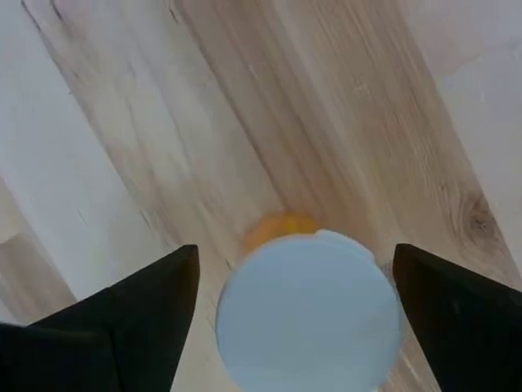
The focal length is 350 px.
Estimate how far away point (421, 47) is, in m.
0.141
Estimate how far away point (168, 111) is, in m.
0.143
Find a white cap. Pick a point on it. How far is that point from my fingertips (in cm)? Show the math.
Where the fingertips would meet: pixel (300, 261), depth ≈ 11.0 cm
White cap: pixel (310, 337), depth ≈ 8.4 cm
Ahead = object depth − fingertip depth = 8.4 − 11.0 = -2.6 cm
Right of the fingertips ≈ 0.0 cm
Down from the fingertips ≈ 1.4 cm
Total distance = √(ahead² + right² + down²) = √((-2.6)² + 0.0² + 1.4²) = 3.0 cm
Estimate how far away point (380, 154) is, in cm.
14.6
